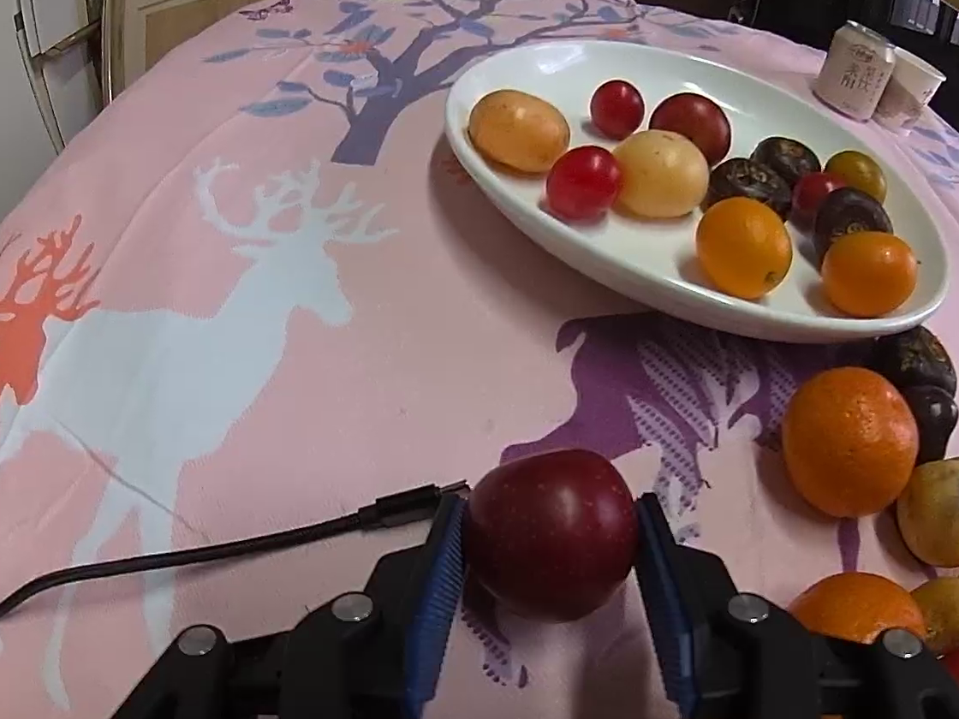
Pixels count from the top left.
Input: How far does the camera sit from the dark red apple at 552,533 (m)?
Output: 0.100 meters
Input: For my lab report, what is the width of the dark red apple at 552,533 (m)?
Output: 0.036 meters
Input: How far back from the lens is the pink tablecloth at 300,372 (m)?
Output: 0.153 meters
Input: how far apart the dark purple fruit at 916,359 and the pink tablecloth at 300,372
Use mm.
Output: 224 millimeters
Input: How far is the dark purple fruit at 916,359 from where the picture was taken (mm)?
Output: 171 millimeters
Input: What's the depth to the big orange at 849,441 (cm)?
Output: 12.8 centimeters
